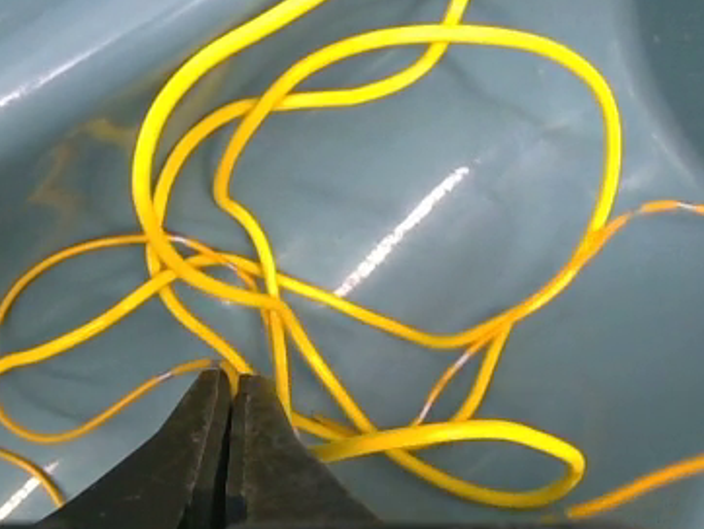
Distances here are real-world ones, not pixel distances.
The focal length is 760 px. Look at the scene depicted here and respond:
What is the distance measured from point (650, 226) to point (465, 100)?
1.96 inches

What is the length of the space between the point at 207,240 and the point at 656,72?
0.106 meters

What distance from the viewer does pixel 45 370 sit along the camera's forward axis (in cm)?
15.8

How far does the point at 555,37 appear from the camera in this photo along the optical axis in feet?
0.568

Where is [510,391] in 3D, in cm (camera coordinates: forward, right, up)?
(17.3, 3.5, -2.9)

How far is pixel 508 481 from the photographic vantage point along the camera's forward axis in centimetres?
16.8

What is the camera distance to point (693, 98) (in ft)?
0.575

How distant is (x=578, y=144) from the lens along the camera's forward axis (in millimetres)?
172

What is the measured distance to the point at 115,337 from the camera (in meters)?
0.160

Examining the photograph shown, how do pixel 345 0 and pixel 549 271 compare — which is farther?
pixel 549 271

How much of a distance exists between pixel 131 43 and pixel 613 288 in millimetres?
116

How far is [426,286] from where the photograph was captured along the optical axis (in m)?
0.174

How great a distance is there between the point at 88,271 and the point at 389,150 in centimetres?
6.9

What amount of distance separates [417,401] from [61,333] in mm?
81

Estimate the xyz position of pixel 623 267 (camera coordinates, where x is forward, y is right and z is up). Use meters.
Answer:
(0.173, 0.058, -0.001)

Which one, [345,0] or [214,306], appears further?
[214,306]

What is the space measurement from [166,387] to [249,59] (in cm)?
8.0

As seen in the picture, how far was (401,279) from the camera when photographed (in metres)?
0.173

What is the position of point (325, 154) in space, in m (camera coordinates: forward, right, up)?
(0.163, -0.006, 0.023)

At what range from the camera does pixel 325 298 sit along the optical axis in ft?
0.555
